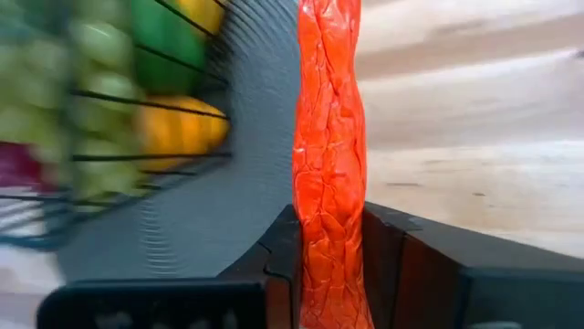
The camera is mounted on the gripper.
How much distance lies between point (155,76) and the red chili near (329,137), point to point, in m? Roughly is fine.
Just about 0.13 m.

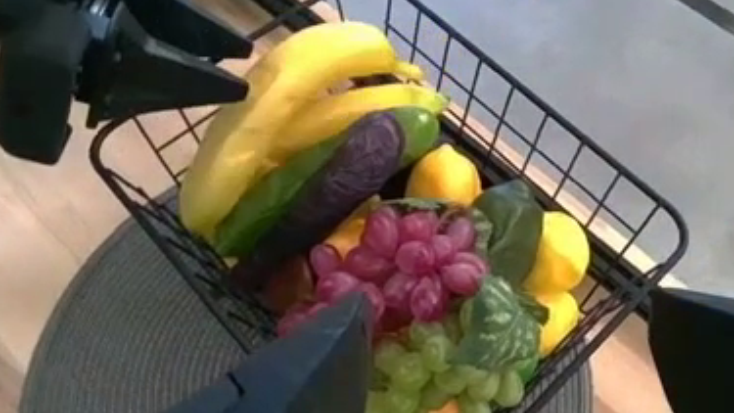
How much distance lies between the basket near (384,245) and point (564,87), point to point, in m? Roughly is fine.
Just about 1.40 m.

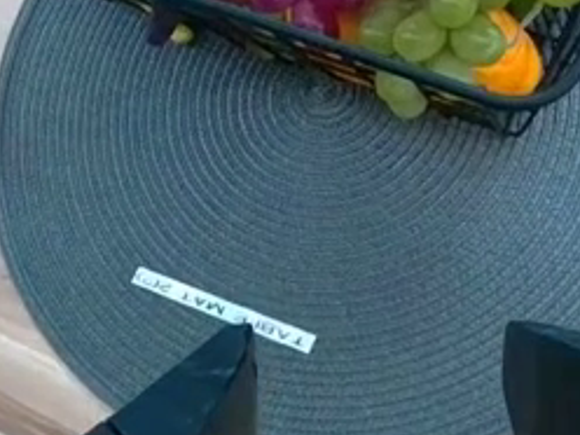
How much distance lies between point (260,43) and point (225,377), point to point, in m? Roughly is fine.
Just about 0.29 m.

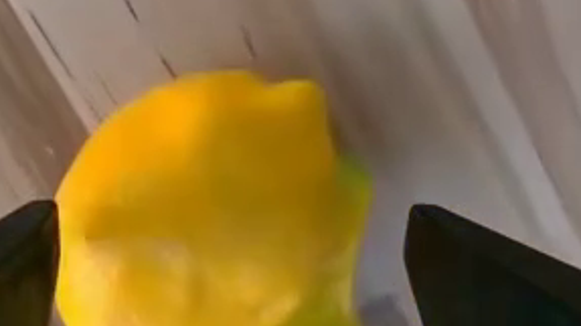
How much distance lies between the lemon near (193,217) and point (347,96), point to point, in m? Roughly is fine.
Just about 0.05 m.

